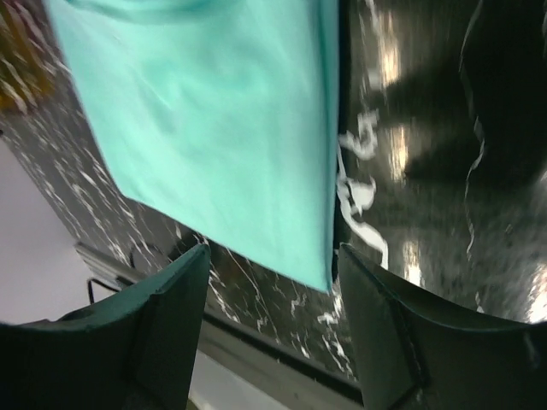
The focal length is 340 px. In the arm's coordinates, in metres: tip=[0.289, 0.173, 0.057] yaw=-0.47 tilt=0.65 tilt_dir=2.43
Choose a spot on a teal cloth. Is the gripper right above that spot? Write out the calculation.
Teal cloth: at (208, 96)
Where the gripper would land: (325, 198)
Gap right in the image ≈ -0.074 m
Gap up in the image ≈ 0.040 m
Image right, in the arm's axes = (cos(yaw), sin(yaw)) = (cos(-0.47), sin(-0.47)) = (0.892, -0.453)
Image up, in the arm's axes = (-sin(yaw), cos(yaw)) = (0.453, 0.892)
Move = gap right * image right + gap up * image up = -0.074 * (0.892, -0.453) + 0.040 * (0.453, 0.892) = (-0.048, 0.069) m
Target = tip + move = (0.289, 0.173) + (-0.048, 0.069) = (0.241, 0.242) m
Length of the move = sqrt((-0.048)^2 + 0.069^2) = 0.084 m
Lined up (within 0.02 m)? 0.084 >= 0.02, so no
